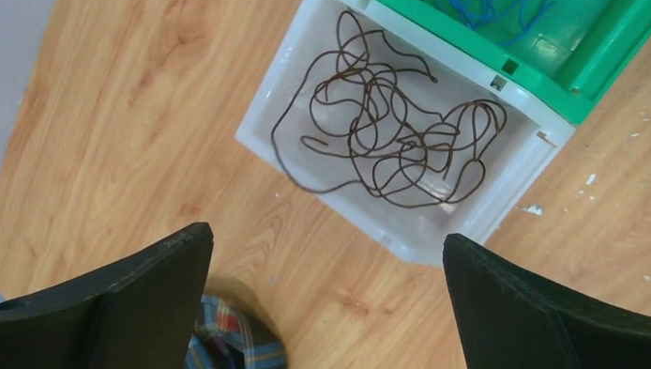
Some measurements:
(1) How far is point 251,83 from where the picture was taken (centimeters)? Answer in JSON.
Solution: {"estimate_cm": 35.2}
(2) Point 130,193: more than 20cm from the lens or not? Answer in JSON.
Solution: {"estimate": true}
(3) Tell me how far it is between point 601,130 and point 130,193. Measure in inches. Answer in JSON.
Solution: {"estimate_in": 16.5}
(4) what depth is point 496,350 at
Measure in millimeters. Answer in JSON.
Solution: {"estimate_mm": 99}
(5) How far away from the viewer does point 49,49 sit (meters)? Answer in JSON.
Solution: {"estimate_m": 0.422}
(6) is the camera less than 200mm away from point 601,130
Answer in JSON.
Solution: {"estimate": false}
